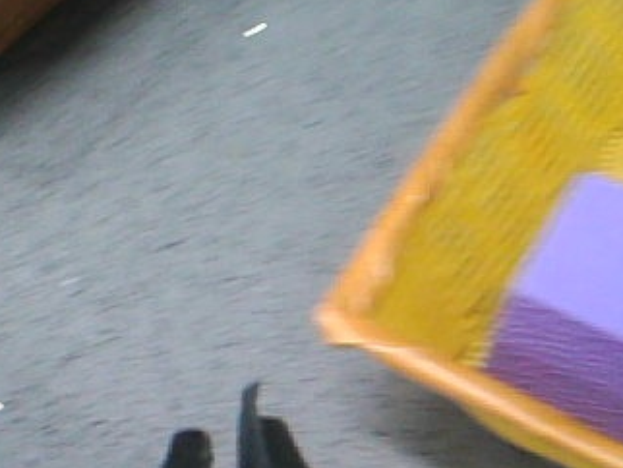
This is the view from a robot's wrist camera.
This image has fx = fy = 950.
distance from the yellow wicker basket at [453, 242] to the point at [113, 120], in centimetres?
My estimate is 19.2 cm.
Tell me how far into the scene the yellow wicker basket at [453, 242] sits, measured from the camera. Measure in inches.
About 13.4 in.
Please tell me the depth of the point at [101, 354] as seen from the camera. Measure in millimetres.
Approximately 363 mm.
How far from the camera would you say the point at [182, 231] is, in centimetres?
Roughly 40.6 cm from the viewpoint.
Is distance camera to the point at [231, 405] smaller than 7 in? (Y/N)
N
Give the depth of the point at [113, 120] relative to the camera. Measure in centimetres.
45.3 cm.
